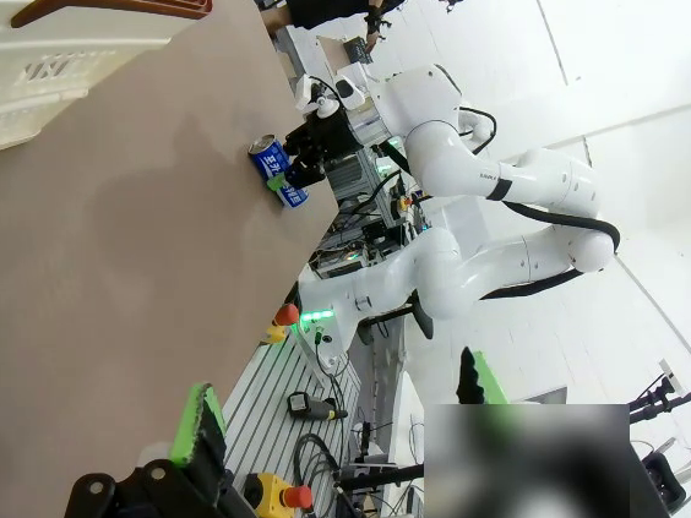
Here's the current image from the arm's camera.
(1) Camera-wise, the surface at (x=431, y=135) or the surface at (x=675, y=105), which is closer?
a) the surface at (x=431, y=135) b) the surface at (x=675, y=105)
Solution: a) the surface at (x=431, y=135)
(2) What is the depth separation between the surface at (x=83, y=85) and the surface at (x=576, y=394), the farther of the two?
a) 9.25 m b) 5.14 m c) 2.86 m
Solution: c) 2.86 m
(3) Tell me how far it is between the surface at (x=352, y=243) and the surface at (x=675, y=105).
a) 14.36 m b) 7.41 m c) 3.82 m d) 27.82 m
Solution: c) 3.82 m
(4) depth of the surface at (x=614, y=374)
a) 5.68 m b) 10.47 m c) 3.08 m
Solution: c) 3.08 m
(5) In this picture, how far from the camera is the surface at (x=398, y=336)?
a) 4.56 m b) 2.39 m
Solution: a) 4.56 m
